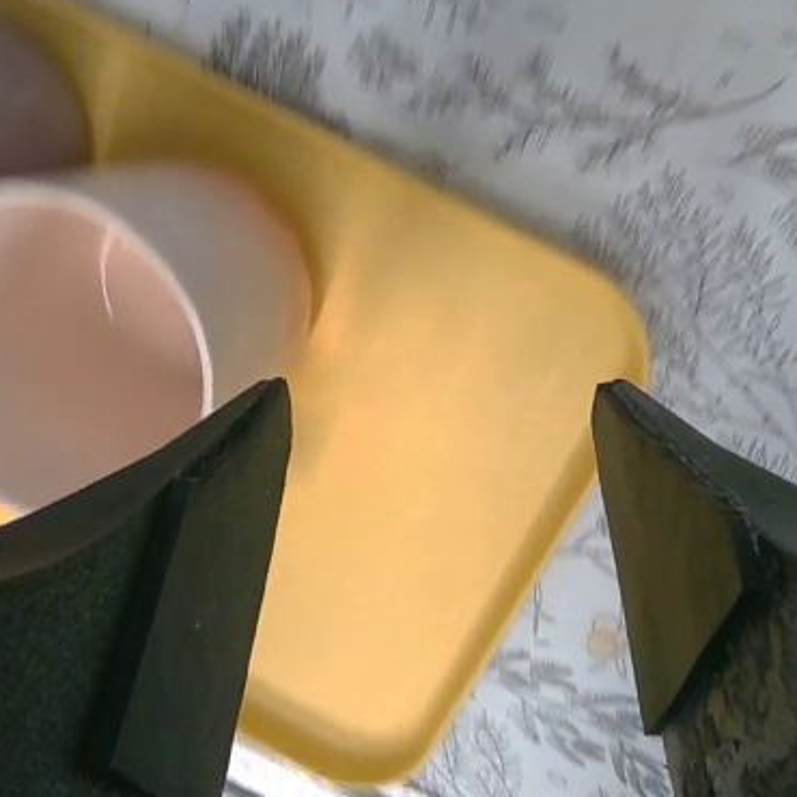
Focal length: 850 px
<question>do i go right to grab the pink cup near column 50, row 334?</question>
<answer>no</answer>
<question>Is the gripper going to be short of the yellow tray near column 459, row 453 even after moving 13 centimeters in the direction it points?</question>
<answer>no</answer>
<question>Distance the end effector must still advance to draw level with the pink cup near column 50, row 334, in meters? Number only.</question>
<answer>0.073</answer>
